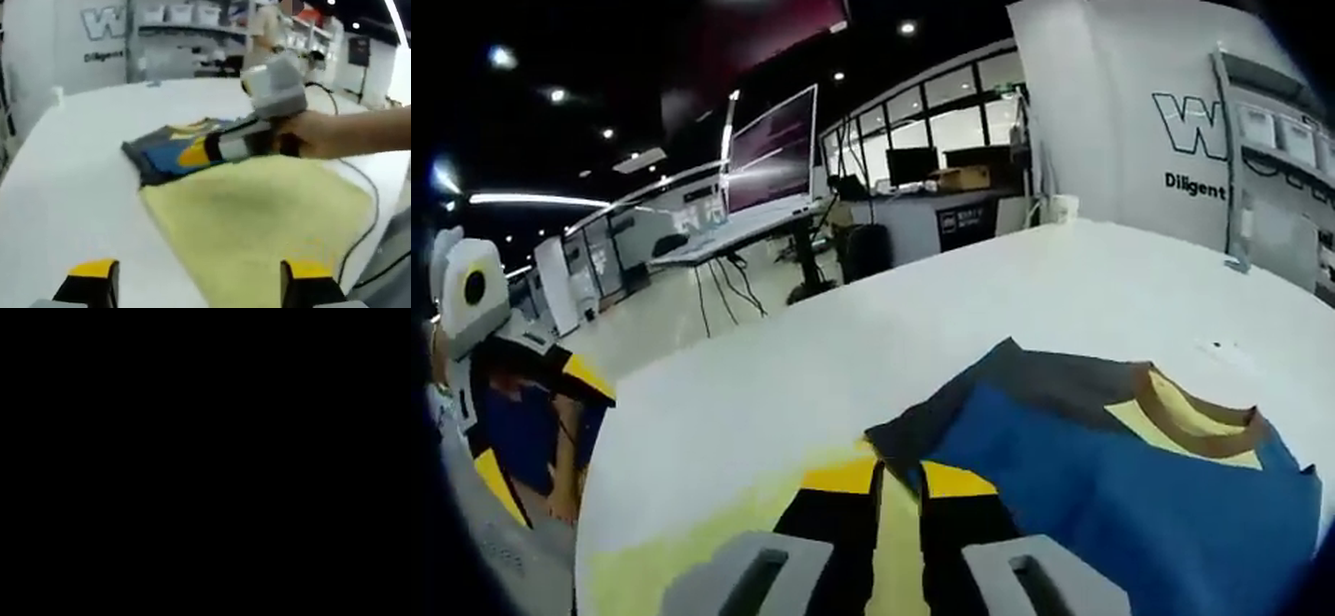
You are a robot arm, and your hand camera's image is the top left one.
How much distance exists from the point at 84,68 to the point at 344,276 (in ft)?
9.472

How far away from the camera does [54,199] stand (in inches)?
9.60

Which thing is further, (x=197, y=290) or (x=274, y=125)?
(x=274, y=125)

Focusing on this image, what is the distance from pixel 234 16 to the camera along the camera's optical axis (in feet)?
8.918

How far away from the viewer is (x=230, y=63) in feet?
8.781

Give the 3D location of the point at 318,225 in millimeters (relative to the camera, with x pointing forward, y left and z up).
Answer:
(244, -166, -99)

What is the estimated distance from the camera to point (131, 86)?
3.118 ft

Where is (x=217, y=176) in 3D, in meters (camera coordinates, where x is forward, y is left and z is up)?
(0.326, -0.019, -0.036)

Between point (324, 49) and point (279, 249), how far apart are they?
16.402 feet

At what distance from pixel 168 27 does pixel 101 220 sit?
2589 millimetres

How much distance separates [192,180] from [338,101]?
5.058 ft

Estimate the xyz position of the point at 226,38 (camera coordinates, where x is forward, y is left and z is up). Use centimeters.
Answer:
(289.8, -35.4, 192.3)

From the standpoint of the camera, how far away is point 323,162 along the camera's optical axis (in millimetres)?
408

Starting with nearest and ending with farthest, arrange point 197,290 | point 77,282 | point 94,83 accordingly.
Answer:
point 77,282
point 197,290
point 94,83

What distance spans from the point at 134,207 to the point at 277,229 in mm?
197

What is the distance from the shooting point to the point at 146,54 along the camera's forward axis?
1708mm

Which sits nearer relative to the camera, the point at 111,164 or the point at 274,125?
the point at 274,125

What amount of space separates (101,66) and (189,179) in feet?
8.594

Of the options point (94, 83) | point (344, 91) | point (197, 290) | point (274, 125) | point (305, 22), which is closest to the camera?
point (197, 290)

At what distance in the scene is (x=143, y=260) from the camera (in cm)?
18.7

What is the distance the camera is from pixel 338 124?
0.190 m

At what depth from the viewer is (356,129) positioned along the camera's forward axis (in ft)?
0.588

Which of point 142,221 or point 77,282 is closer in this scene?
point 77,282
